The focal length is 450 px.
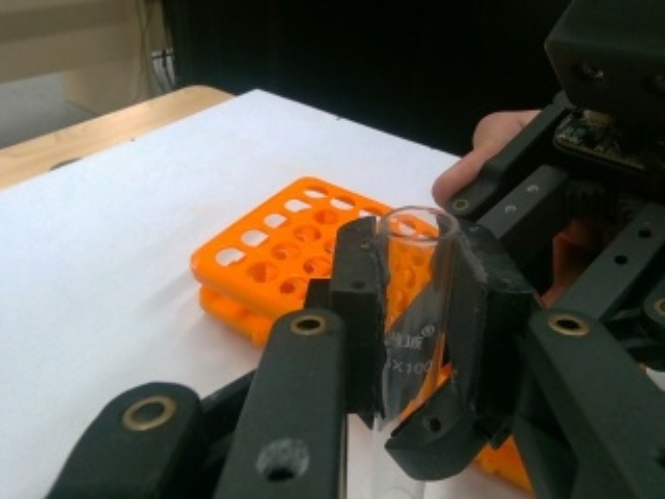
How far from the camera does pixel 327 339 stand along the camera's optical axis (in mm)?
69

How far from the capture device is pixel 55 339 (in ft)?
0.878

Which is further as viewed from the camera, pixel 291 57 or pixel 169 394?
pixel 291 57

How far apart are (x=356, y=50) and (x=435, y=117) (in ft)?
0.905

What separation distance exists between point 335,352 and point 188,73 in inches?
59.46

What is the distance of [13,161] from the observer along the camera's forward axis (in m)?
0.448

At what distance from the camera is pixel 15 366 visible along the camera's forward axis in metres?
0.252

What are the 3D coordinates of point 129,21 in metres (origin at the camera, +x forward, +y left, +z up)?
(1.652, 0.719, 0.812)

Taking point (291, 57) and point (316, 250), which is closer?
point (316, 250)

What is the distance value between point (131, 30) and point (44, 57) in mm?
314

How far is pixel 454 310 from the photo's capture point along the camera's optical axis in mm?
88

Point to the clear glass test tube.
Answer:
[420, 312]

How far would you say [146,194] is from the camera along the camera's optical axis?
389 mm

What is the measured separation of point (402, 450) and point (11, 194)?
0.394m

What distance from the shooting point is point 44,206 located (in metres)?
0.363

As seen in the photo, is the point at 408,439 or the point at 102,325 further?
the point at 102,325

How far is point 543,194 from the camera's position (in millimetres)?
134

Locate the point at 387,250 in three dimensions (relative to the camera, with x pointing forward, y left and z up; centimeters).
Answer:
(8.6, -1.1, 0.0)
